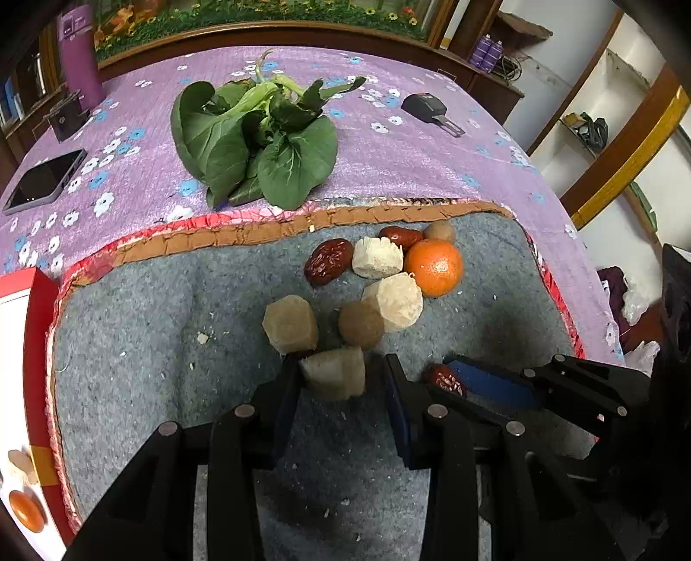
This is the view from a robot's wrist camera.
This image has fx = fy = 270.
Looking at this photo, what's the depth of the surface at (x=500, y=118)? The surface at (x=500, y=118) sits about 1095 millimetres away.
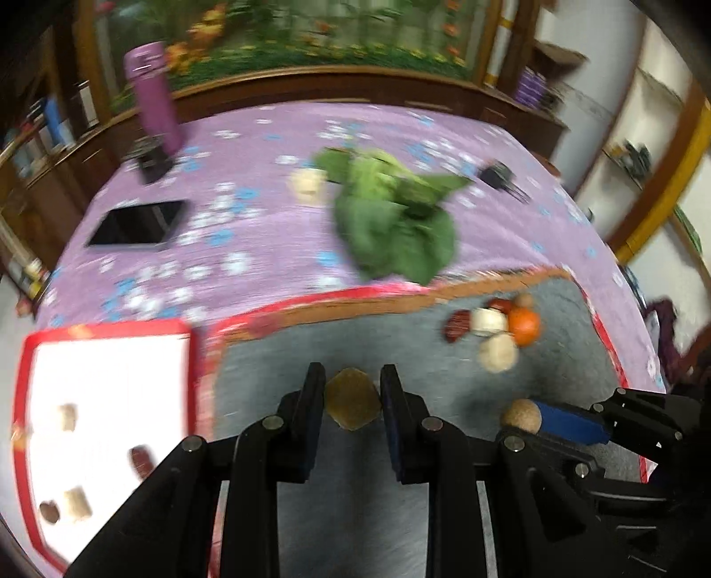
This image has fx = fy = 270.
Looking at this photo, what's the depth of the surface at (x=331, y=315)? The surface at (x=331, y=315) sits about 200 millimetres away.
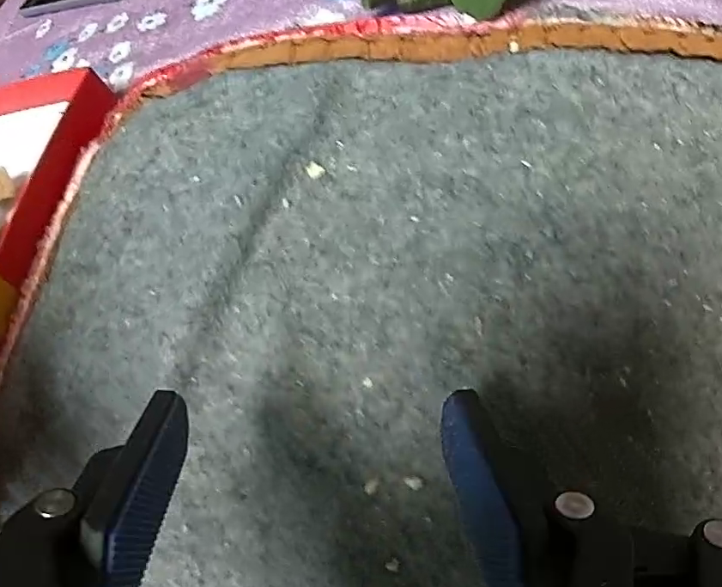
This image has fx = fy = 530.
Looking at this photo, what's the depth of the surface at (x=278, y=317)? The surface at (x=278, y=317) sits about 162 millimetres away.
